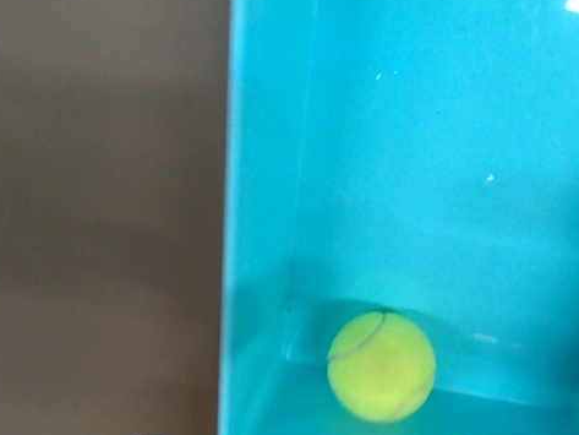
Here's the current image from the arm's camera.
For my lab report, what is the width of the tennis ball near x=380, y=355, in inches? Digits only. 2.5
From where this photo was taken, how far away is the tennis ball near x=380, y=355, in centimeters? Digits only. 27.1
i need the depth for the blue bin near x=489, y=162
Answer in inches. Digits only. 10.5
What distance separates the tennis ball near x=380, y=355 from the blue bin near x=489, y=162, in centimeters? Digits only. 12.6
